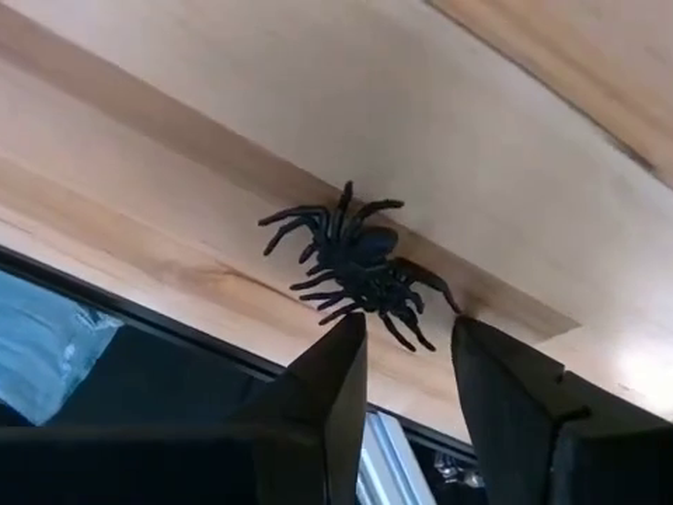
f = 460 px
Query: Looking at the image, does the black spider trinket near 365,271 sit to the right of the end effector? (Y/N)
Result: N
